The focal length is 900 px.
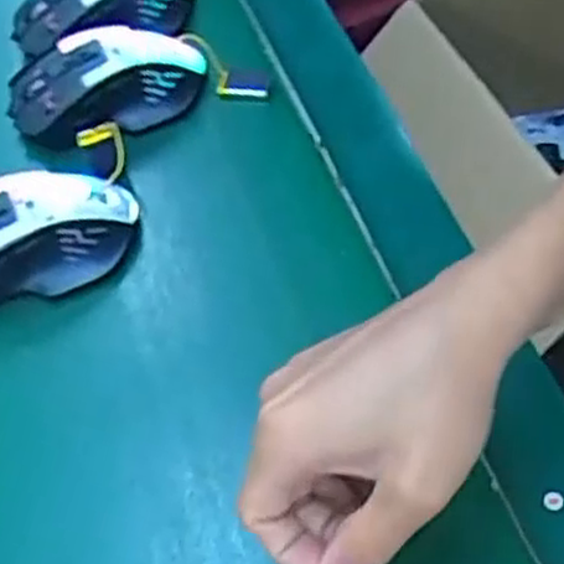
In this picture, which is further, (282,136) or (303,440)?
(282,136)

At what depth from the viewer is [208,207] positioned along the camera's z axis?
0.532 m

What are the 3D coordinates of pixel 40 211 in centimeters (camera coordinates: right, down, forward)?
(-12.2, -3.5, 47.8)

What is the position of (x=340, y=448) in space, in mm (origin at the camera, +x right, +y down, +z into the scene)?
(20, 57, 307)

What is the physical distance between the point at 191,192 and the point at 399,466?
277 mm

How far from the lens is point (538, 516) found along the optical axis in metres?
0.377

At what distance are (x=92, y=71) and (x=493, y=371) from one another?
13.36 inches

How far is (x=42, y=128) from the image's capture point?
1.807 ft

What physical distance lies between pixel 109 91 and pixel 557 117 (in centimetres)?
57.0

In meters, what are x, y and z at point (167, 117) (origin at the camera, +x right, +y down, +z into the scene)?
(-0.068, -0.099, 0.563)

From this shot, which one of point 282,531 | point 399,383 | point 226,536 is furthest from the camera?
point 226,536

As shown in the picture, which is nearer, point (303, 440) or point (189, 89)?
point (303, 440)

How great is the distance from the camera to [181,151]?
0.555 meters

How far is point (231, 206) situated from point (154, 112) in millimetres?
80

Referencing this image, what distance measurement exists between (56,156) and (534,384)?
1.027ft

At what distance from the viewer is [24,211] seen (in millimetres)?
478

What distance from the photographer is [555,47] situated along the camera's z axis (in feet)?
2.962

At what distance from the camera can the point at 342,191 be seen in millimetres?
515

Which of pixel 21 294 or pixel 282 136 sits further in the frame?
pixel 282 136

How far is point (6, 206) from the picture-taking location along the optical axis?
0.477m

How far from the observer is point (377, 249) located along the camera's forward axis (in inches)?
19.21

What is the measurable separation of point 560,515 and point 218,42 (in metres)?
0.377

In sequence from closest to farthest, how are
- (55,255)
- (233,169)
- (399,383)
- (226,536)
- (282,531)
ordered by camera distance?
(399,383)
(282,531)
(226,536)
(55,255)
(233,169)
